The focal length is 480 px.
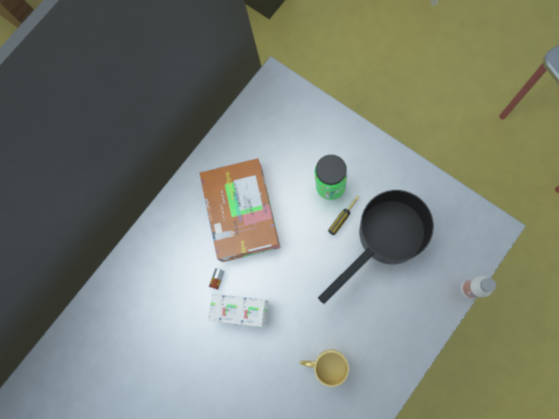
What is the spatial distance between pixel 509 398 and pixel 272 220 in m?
1.265

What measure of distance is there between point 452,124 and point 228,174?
47.82 inches

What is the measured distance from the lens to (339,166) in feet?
3.644

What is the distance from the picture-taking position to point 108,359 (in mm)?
1204

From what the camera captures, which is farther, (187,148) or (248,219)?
(187,148)

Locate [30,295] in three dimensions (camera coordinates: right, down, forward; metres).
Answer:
(-0.602, 0.208, 1.198)

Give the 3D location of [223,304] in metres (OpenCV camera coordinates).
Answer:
(-0.130, 0.222, 1.134)

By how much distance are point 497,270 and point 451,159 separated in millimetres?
492

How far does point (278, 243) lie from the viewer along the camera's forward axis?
1173mm

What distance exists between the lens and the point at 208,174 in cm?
122.4

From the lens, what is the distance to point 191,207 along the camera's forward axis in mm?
1273

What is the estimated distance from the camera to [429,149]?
6.620ft

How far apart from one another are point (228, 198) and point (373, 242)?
0.378m

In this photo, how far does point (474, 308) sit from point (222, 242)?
1.166 meters

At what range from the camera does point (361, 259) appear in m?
1.098

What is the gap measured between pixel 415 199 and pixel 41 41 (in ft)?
2.679

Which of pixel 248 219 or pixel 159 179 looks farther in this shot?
pixel 159 179

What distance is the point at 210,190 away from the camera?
1.214 metres

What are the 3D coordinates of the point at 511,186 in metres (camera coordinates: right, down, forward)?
(0.955, -0.096, 1.948)

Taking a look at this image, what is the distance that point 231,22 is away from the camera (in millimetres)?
1209
